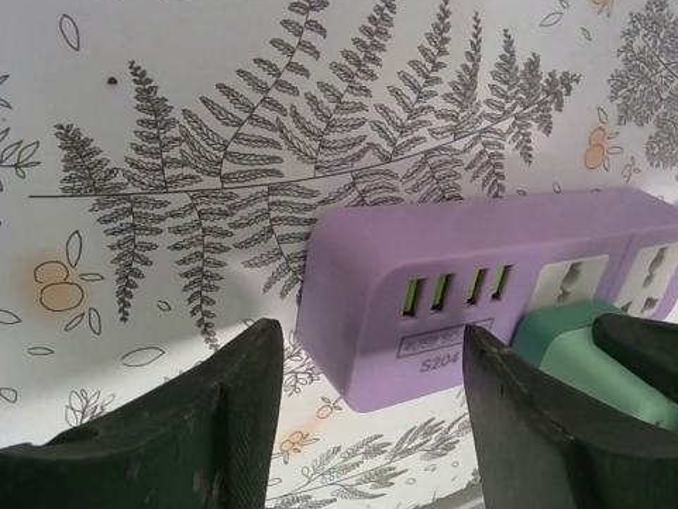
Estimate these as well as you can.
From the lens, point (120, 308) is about 14 cm away.
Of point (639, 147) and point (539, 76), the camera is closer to point (539, 76).
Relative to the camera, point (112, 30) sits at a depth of 11 cm.
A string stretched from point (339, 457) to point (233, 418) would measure 11 cm.
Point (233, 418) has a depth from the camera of 10 cm.
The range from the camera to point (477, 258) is 15 cm.
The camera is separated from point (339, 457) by 20 cm.
